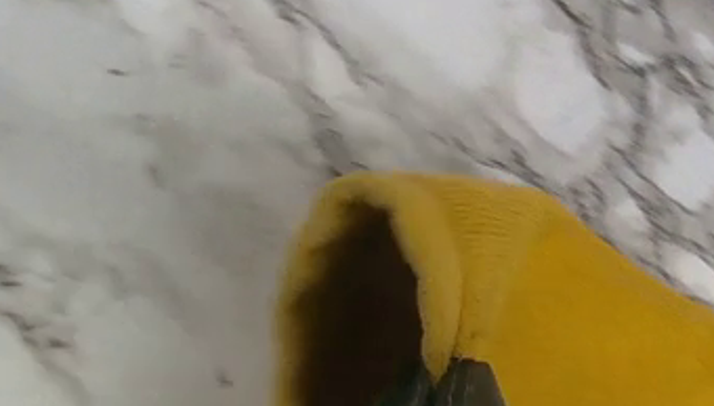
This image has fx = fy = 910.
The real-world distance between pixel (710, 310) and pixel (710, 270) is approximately 1.2 centimetres.
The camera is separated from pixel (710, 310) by 25.4 centimetres.
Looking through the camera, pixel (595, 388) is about 24.6 centimetres away.
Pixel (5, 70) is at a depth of 22.8 centimetres.
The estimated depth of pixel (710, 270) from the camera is 25.3 centimetres.
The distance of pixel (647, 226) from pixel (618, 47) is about 5.0 centimetres.
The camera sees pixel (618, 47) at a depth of 24.3 centimetres.
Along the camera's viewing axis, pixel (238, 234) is 23.7 centimetres out.
